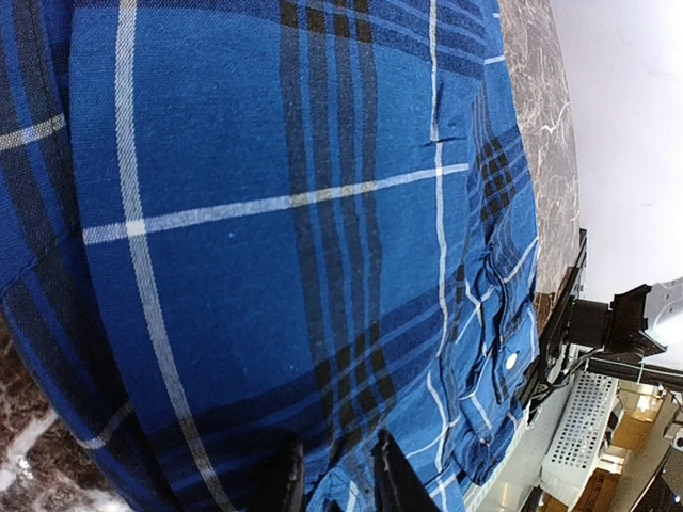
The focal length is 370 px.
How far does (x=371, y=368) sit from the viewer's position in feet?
0.372

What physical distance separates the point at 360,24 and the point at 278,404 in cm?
10.8

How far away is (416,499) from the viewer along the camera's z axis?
6.2 cm

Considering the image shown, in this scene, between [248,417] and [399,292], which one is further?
[399,292]

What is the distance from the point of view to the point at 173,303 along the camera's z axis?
0.230ft

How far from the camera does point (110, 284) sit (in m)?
0.062

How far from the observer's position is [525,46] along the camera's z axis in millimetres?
271

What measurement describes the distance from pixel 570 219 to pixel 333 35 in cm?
46.7

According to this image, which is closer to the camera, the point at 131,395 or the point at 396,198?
the point at 131,395

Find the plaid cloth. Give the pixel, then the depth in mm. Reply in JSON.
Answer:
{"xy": [267, 160], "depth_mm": 80}

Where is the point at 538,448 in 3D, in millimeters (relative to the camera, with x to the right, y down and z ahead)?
(352, 326, 498)

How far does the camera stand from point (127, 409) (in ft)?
0.227

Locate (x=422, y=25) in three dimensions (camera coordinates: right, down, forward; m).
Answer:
(0.032, -0.084, 0.111)

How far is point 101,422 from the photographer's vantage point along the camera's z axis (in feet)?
0.211

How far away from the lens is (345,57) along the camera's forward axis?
3.55 inches

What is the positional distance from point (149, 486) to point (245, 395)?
3.6 cm

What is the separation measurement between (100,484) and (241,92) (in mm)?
114

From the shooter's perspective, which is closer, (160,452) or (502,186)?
(160,452)
